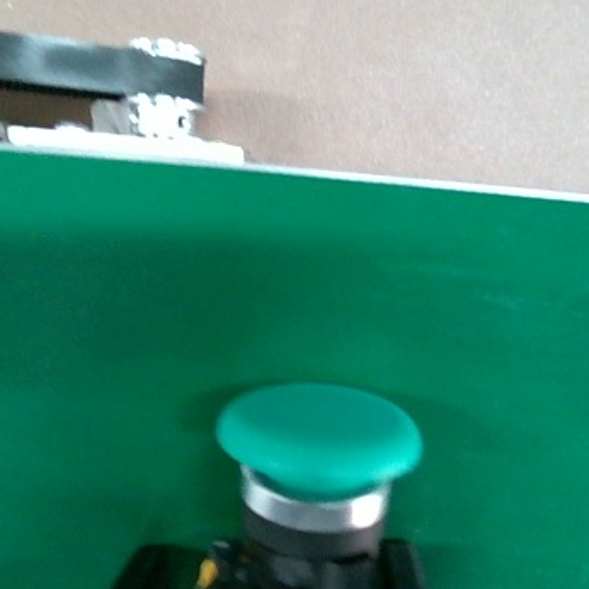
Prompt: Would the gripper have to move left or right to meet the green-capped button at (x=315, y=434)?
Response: Right, judging by the image.

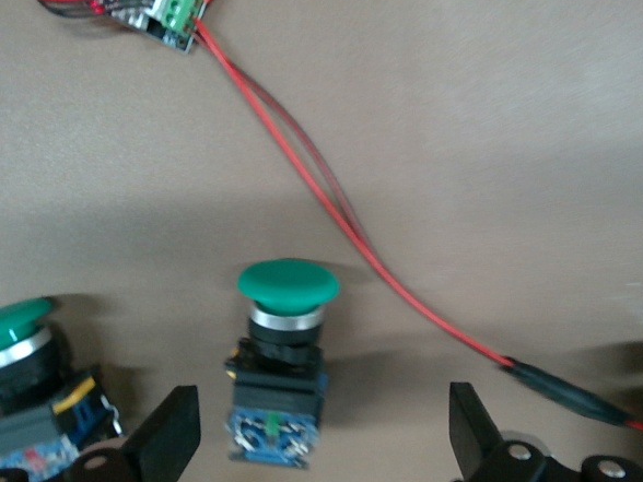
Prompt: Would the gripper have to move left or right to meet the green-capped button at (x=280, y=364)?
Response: Left, judging by the image.

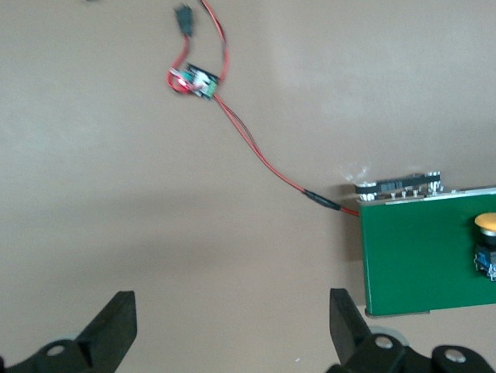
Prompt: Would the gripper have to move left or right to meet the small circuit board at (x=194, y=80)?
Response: Left, judging by the image.

